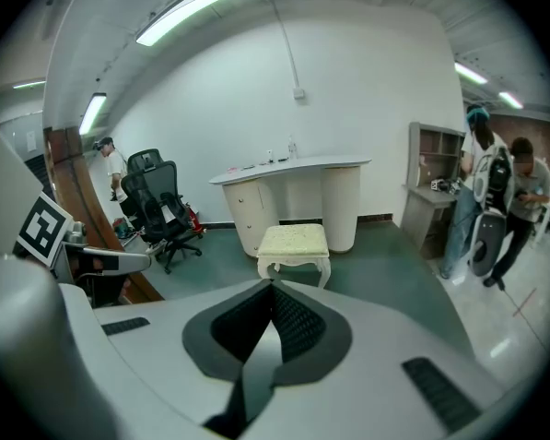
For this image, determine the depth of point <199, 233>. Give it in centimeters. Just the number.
169.5
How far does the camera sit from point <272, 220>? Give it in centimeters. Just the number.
110.1
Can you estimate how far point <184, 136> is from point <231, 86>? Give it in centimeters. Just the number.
74.4
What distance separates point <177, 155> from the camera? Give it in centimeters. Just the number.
136.1
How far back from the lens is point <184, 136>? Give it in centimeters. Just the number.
123.3
